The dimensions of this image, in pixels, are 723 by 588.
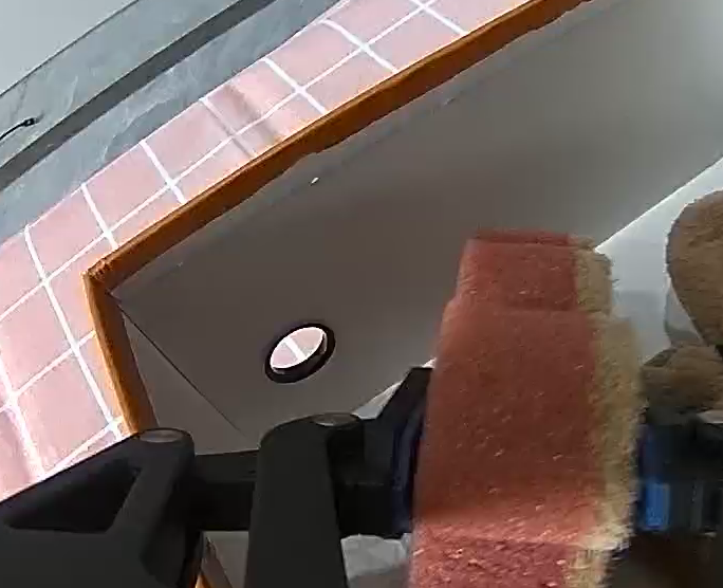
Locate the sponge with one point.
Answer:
(523, 424)

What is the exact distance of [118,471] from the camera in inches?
3.47

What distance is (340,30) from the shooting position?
362 mm

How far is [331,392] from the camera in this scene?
0.22 metres

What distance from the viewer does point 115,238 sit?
0.33 metres

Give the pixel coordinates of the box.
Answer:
(423, 86)

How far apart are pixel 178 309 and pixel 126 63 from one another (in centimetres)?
110.9

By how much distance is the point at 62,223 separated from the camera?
13.63 inches

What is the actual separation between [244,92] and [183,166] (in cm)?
4.7

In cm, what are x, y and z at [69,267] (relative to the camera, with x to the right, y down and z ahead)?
(-12.8, -0.9, 32.8)

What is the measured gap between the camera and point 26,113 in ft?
3.90

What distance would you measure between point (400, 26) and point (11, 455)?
253mm

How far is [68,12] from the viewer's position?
3.954ft

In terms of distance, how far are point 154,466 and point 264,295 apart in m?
0.10

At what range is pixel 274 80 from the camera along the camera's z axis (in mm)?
356

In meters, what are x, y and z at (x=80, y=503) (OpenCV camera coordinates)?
(-0.032, 0.024, 0.084)
